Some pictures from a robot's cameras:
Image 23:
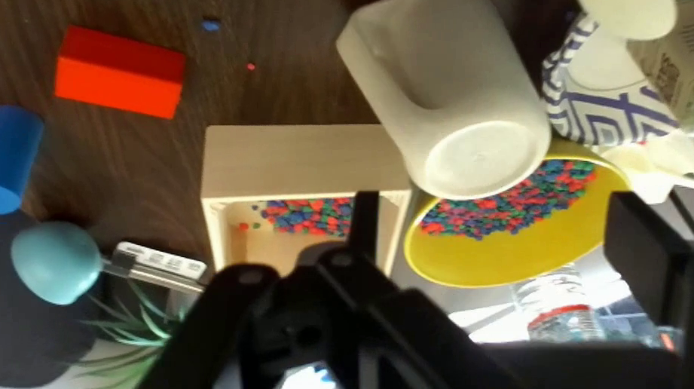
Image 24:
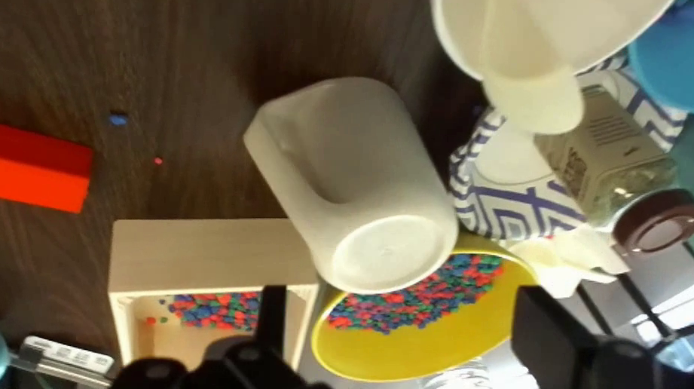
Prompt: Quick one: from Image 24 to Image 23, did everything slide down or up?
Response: up

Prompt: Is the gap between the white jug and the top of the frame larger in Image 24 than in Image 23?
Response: yes

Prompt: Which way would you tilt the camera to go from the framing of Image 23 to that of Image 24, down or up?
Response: up

